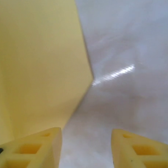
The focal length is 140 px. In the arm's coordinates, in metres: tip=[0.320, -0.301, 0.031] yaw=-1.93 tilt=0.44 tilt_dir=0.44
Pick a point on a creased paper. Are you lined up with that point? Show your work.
Creased paper: at (26, 66)
Going straight down, the gripper lands at: (94, 123)
Gap right in the image ~ -0.058 m
Gap up in the image ~ 0.042 m
Image right, in the arm's axes = (cos(yaw), sin(yaw)) = (cos(-1.93), sin(-1.93)) = (-0.352, -0.936)
Image up, in the arm's axes = (-sin(yaw), cos(yaw)) = (0.936, -0.352)
Move = gap right * image right + gap up * image up = -0.058 * (-0.352, -0.936) + 0.042 * (0.936, -0.352) = (0.060, 0.040) m
New position = tip + move = (0.320, -0.301) + (0.060, 0.040) = (0.380, -0.261) m
Distance to move = sqrt(0.060**2 + 0.040**2) = 0.072 m
Lined up (within 0.02 m)? 0.072 >= 0.02, so no
